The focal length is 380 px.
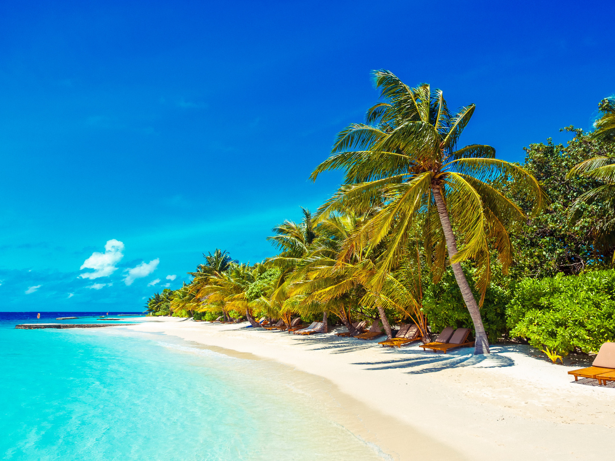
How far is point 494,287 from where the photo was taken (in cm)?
1205

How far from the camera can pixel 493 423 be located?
17.9 feet

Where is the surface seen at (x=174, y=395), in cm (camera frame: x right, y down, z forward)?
(-327, 412, 996)

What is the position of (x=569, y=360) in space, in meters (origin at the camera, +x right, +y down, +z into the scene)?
(6.63, 3.27, 9.13)

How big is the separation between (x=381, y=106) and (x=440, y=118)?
198cm

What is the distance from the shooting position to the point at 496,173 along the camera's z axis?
34.1 feet

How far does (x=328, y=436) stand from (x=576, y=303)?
6578mm

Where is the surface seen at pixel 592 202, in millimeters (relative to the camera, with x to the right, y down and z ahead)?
(10534, -1050, 13304)

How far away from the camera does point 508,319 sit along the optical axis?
417 inches

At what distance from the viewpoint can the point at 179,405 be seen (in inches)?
351

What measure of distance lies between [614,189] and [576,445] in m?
11.1

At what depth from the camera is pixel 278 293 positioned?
67.5 feet

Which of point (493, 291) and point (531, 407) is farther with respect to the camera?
point (493, 291)

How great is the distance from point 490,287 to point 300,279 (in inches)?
337

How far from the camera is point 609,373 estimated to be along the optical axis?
257 inches

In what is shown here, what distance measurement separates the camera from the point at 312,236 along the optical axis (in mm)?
23613

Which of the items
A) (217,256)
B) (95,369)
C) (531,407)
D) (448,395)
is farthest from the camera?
(217,256)

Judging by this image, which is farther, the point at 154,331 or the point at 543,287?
the point at 154,331

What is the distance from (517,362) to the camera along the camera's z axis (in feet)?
30.7

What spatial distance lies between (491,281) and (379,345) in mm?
5107

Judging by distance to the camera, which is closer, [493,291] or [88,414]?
[88,414]

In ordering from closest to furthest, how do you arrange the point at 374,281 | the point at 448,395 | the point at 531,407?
the point at 531,407 < the point at 448,395 < the point at 374,281

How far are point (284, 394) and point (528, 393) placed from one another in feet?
16.7
